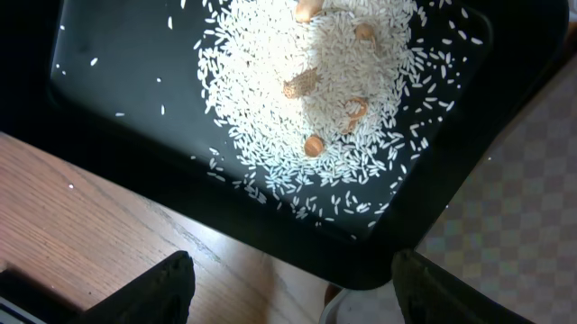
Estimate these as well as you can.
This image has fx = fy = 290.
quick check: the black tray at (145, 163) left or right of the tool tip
left
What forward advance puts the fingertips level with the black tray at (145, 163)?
about 106 millimeters
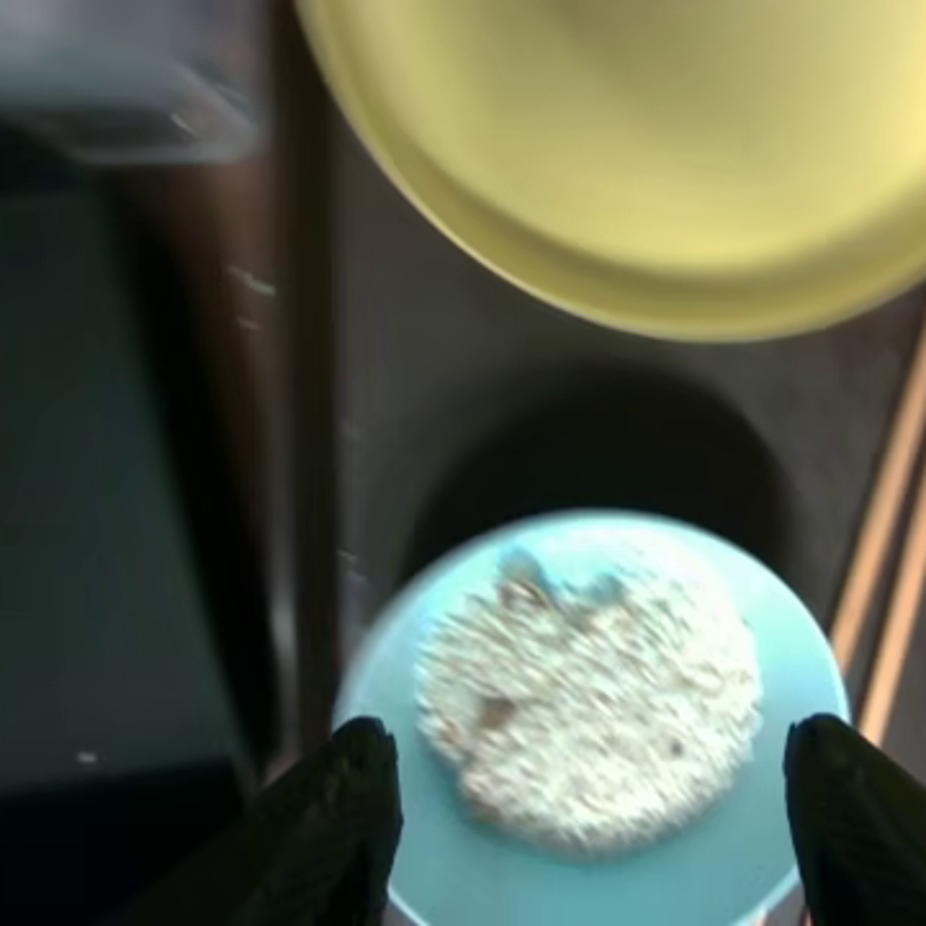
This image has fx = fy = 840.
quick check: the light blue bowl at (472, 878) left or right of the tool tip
left
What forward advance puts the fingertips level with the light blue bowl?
about 77 millimeters
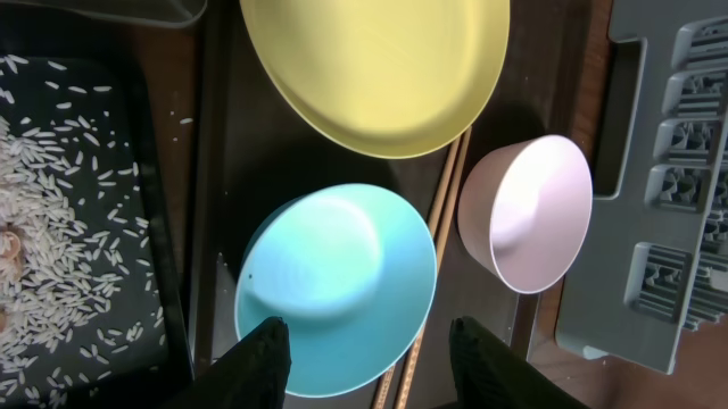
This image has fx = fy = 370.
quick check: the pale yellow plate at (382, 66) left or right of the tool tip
right
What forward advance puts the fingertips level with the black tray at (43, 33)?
about 101 millimeters
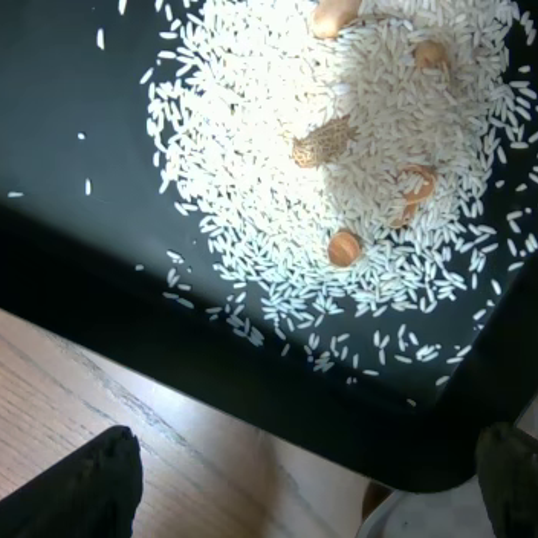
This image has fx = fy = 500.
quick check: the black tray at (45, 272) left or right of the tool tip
left
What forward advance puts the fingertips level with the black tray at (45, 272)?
about 106 millimeters
